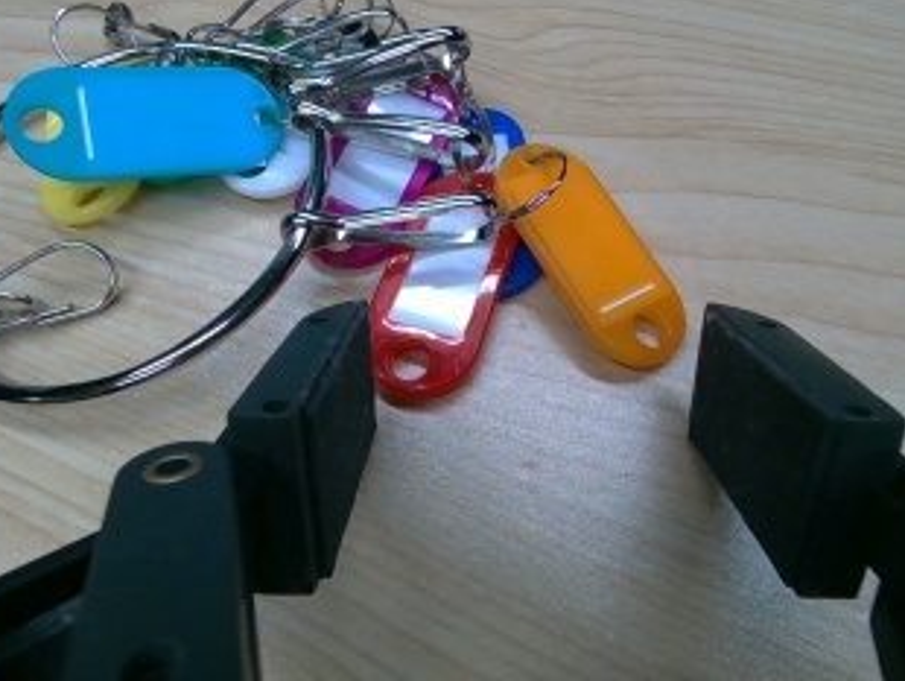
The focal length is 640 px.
Q: Okay, and how long is the yellow tag @ (611, 282)?
A: It's about 47 millimeters long.
Q: width of the blue tag @ (156, 121)?
A: 21 millimeters
Q: Please work out how wide the yellow tag @ (611, 282) is.
A: Around 17 millimeters, I'd say.
